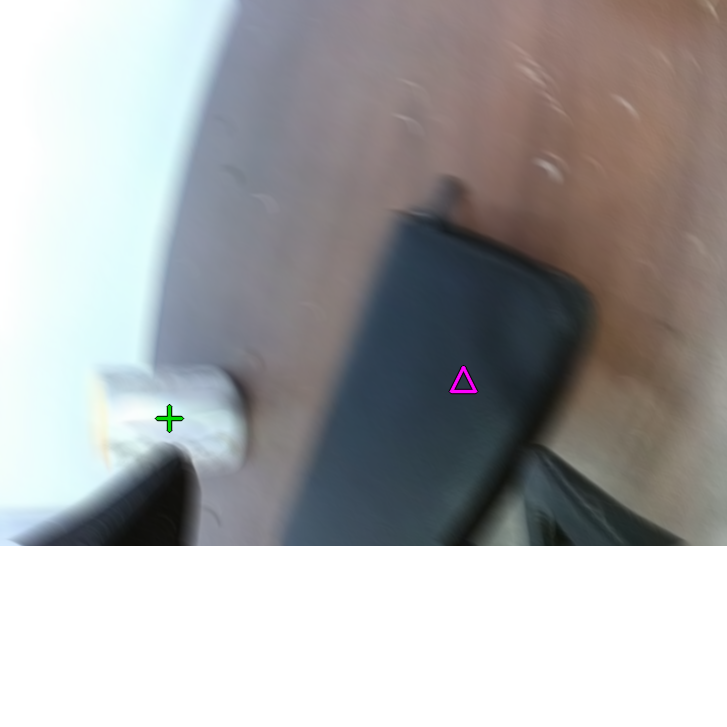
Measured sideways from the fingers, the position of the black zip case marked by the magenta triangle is 39 millimetres right.
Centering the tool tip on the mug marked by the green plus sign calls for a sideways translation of 140 millimetres left.
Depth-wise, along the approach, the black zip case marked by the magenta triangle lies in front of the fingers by 50 millimetres.
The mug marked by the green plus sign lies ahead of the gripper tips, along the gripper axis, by 134 millimetres.
